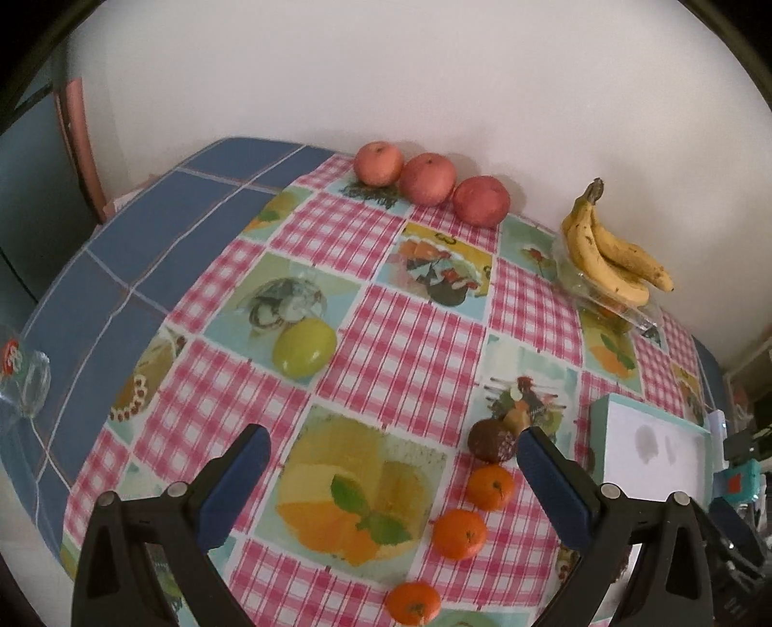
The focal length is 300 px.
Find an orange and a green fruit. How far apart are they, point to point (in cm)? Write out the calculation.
Orange: pixel (459, 534), depth ≈ 15.4 cm
Green fruit: pixel (307, 345), depth ≈ 20.3 cm
Difference in the image plane ≈ 15.6 cm
Depth difference = 20.3 − 15.4 = 4.9 cm
Total distance = √(difference in the image plane² + depth difference²) = √(15.6² + 4.9²) = 16.4 cm
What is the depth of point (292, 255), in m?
0.279
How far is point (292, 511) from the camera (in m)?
0.168
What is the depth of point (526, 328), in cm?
27.8
